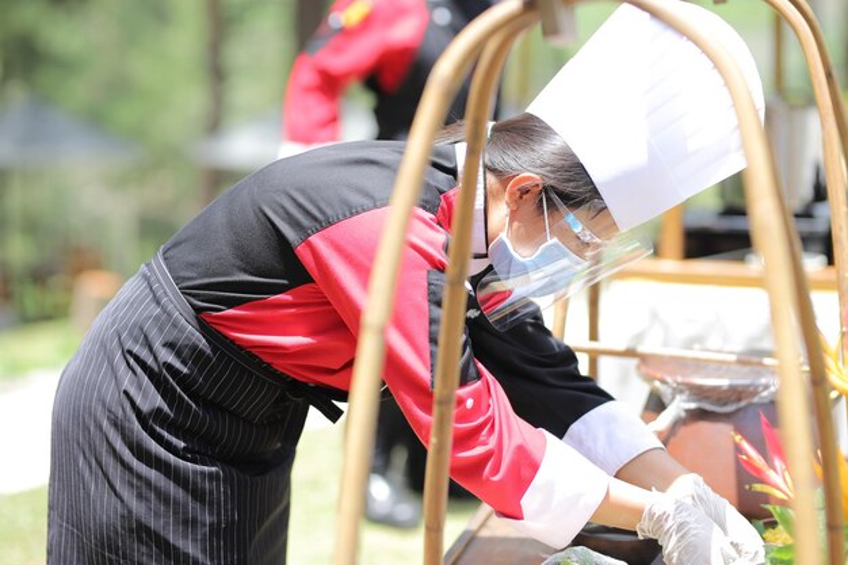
Question: Give your best guess for how wide the white cuff seen at column 561, row 495 is. Measure in feet. Tell me briefly.
Answer: The white cuff seen at column 561, row 495: about 0.4 feet.

Question: Tell me the distance between the bamboo pole seen at column 672, row 354 and the face mask seen at column 535, row 266. Measure in feet. Tell me briefly.
Answer: I get 1.9 feet.

Question: What's the range from the camera to the face shield, in feet? Tell me briefly.
Answer: About 7.2 feet.

Question: What distance is the bamboo pole seen at column 672, row 354 from the camera at, in feet? Tell me briefly.
Answer: Close to 8.8 feet.

